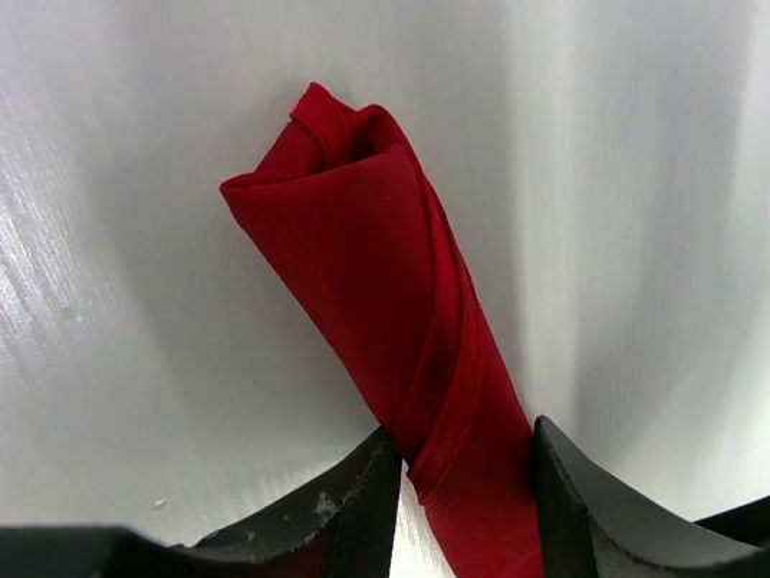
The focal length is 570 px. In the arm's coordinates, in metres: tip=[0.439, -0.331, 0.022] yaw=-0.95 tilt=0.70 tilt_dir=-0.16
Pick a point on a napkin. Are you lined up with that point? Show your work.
Napkin: at (390, 288)
Going straight down, the gripper lands at: (456, 419)
Offset right in the image ≈ -0.019 m
Offset up in the image ≈ 0.039 m
Image right, in the arm's axes = (cos(yaw), sin(yaw)) = (cos(-0.95), sin(-0.95)) = (0.582, -0.813)
Image up, in the arm's axes = (-sin(yaw), cos(yaw)) = (0.813, 0.582)
Move = offset right × image right + offset up × image up = -0.019 × (0.582, -0.813) + 0.039 × (0.813, 0.582) = (0.021, 0.038) m
Goal = tip + move = (0.439, -0.331) + (0.021, 0.038) = (0.460, -0.293) m
Length of the move = √(0.021² + 0.038²) = 0.043 m
Lined up (within 0.02 m)? 0.043 ≥ 0.02, so no
